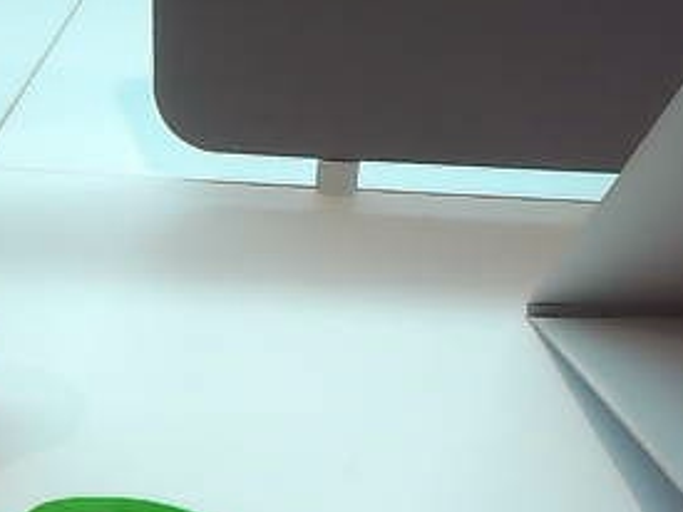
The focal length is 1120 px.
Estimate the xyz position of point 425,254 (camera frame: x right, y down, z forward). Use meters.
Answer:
(0.042, 0.000, 0.569)

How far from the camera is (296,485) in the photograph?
0.385m

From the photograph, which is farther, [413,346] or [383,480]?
[413,346]

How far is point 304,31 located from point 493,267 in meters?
0.156

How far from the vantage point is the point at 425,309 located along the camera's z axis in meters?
0.514

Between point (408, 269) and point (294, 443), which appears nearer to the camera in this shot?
point (294, 443)

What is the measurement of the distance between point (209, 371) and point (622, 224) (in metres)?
0.173

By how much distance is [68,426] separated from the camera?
1.334 feet

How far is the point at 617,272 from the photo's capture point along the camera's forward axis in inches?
19.09

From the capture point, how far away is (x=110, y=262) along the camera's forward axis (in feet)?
1.751

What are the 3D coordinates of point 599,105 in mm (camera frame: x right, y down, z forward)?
(138, -80, 616)

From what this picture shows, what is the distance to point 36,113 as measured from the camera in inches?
28.22

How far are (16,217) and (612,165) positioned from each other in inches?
12.65

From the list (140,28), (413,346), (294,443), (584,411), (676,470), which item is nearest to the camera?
(676,470)

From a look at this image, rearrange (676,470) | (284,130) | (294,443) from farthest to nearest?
(284,130) > (294,443) > (676,470)

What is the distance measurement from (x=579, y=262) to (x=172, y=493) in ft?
0.669

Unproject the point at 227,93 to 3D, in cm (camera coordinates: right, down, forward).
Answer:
(-6.1, -8.6, 60.4)

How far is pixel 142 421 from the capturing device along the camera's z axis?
414 mm

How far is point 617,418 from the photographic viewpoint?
44.2 cm

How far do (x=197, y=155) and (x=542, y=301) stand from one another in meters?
0.251

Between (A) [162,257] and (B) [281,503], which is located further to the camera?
(A) [162,257]

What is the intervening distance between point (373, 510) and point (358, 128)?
0.939 feet

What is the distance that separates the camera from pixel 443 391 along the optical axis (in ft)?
1.472
